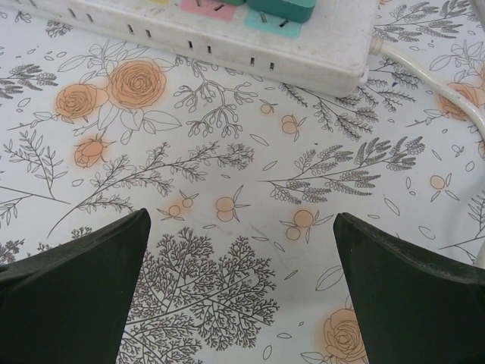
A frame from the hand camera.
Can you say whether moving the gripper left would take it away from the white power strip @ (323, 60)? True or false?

true

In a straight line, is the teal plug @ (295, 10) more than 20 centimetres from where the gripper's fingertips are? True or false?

false

